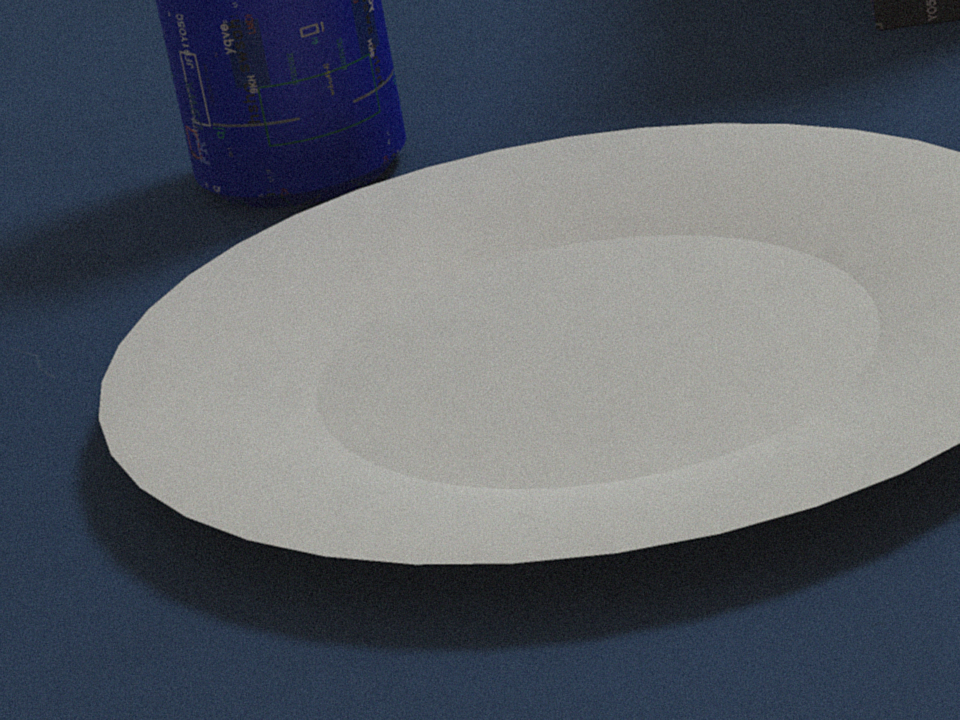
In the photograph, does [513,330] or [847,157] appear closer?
[513,330]

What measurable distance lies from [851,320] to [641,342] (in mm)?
48

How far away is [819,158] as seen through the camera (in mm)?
670

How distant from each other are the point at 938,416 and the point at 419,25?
36.9 cm

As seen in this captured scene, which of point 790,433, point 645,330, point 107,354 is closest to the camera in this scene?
point 790,433

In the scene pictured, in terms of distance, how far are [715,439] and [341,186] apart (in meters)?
0.202

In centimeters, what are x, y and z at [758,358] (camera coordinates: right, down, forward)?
(6.2, 0.0, 59.2)

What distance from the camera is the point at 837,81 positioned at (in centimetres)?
75.5

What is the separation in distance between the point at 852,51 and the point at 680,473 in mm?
267

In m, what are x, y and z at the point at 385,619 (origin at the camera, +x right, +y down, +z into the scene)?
(-0.019, 0.051, 0.522)

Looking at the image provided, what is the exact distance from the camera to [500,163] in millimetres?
700

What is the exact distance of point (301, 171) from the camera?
72.3cm

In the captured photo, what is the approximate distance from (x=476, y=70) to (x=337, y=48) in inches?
4.18

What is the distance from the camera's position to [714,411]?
0.572m

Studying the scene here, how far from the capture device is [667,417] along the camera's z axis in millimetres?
573

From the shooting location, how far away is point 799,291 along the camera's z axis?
2.036 feet

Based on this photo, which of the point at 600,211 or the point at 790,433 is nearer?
the point at 790,433

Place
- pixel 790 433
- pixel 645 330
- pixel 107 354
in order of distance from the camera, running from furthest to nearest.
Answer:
1. pixel 107 354
2. pixel 645 330
3. pixel 790 433

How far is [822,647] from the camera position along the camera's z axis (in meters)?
0.488

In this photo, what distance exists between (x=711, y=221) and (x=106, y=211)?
0.618 ft

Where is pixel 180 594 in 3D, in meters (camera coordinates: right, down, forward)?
(-0.062, 0.048, 0.544)

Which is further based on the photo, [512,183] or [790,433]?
[512,183]

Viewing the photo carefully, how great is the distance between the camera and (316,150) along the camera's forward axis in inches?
28.42
